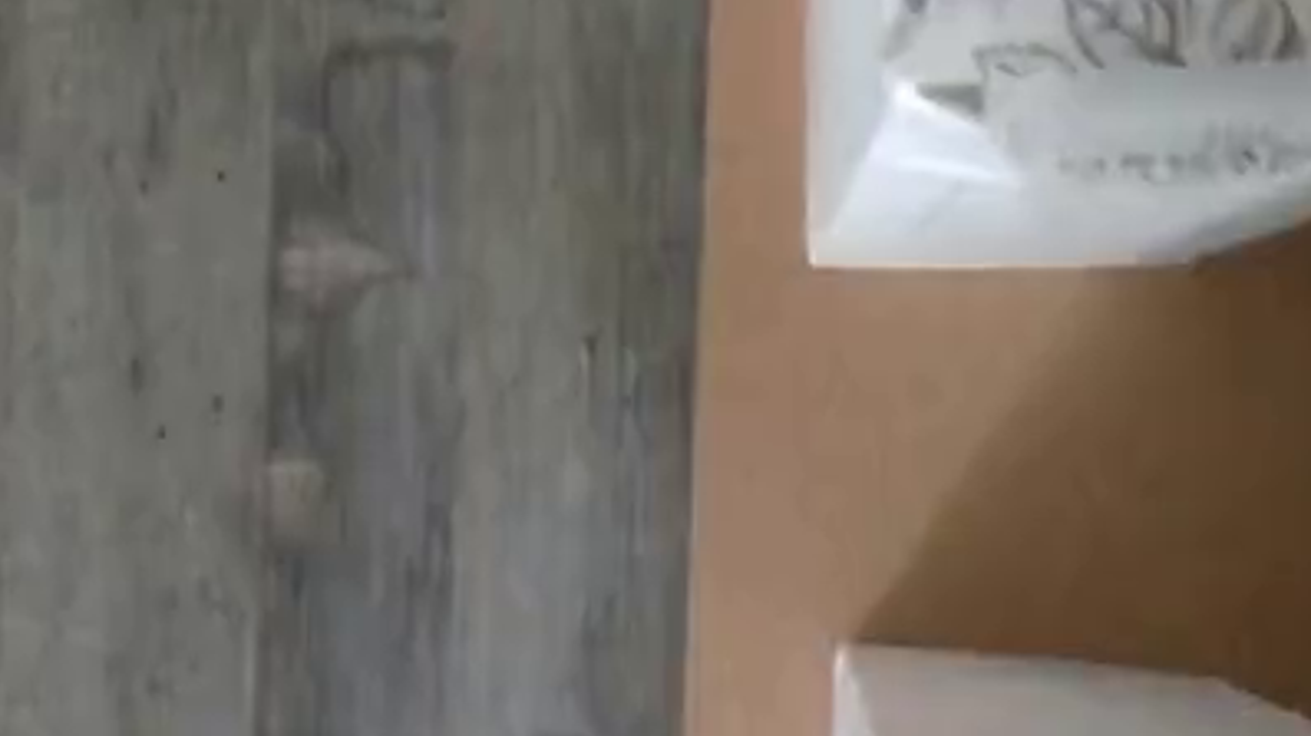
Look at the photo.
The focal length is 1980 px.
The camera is 41.9 cm above the floor.
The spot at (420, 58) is 0.0 cm above the floor.
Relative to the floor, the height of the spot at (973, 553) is 7.2 cm.
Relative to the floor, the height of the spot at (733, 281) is 7.0 cm.
